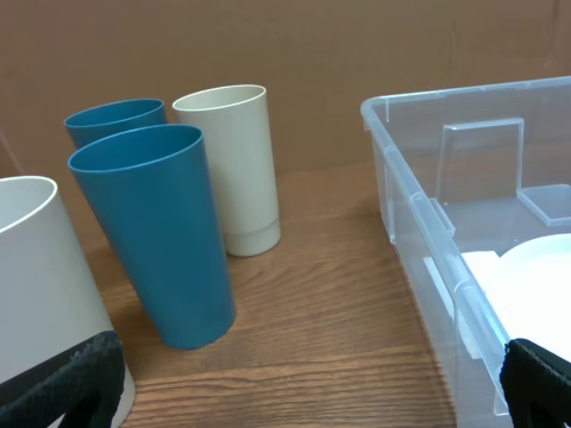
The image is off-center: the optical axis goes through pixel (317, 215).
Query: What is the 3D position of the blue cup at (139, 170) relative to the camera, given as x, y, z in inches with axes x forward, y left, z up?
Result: [9.1, 4.2, 1.1]
